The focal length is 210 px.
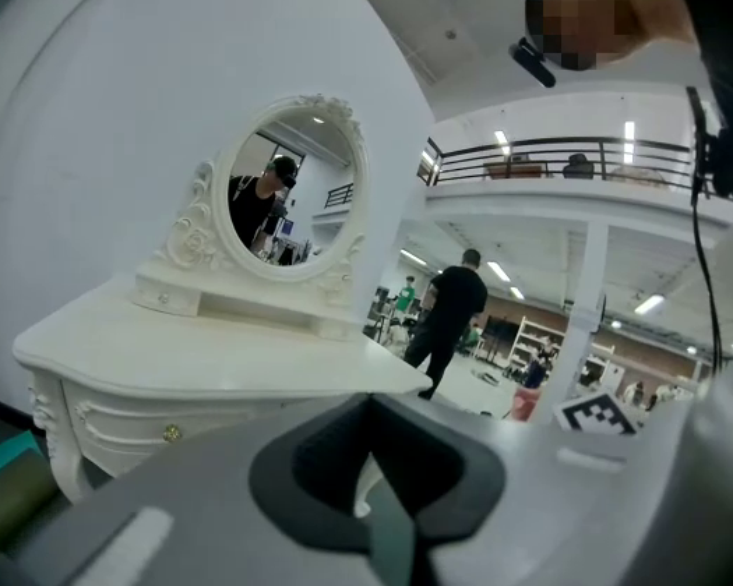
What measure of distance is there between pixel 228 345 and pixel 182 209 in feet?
1.337

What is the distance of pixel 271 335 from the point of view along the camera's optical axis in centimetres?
57.1

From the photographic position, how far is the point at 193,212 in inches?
18.49

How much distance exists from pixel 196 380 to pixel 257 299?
12.52 inches

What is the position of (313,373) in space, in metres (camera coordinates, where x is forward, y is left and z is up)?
(0.461, 0.122, -0.186)

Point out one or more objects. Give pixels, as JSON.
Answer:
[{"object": "mirror", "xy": [289, 183]}]

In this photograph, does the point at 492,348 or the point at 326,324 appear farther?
the point at 492,348

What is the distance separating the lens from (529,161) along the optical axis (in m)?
2.101

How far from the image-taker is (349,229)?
2.584ft

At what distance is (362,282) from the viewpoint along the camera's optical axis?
0.886 metres

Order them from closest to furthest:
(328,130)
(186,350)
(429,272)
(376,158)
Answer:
(186,350) < (328,130) < (376,158) < (429,272)

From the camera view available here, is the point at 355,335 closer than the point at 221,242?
No

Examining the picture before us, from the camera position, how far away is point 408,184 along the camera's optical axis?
3.070 feet

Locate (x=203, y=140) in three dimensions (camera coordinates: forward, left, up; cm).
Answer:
(43.0, 46.8, 43.8)

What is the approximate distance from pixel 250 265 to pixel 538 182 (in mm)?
2744

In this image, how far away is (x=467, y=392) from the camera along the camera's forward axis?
2980 millimetres

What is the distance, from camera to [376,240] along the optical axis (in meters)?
0.884

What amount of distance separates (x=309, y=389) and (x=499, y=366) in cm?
610.6
